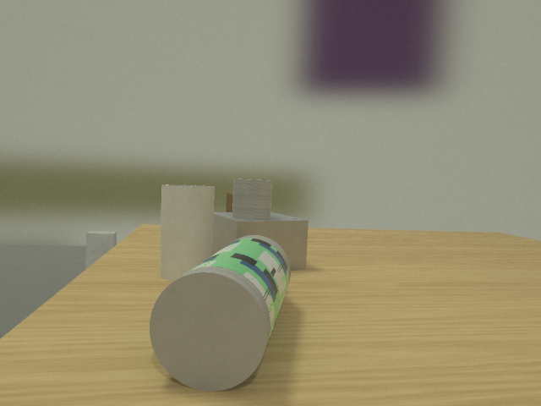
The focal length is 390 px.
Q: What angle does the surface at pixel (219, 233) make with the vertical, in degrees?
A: 0 degrees
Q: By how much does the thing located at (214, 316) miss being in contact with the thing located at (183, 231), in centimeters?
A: 6 cm
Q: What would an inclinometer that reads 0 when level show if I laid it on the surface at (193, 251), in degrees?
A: 90 degrees
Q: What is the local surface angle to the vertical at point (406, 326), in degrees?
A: 90 degrees
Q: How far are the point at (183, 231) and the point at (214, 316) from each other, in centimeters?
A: 23 cm
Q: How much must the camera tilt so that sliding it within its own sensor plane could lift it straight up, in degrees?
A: 4 degrees
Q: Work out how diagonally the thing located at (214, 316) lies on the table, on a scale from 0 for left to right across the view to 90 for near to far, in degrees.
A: 82 degrees
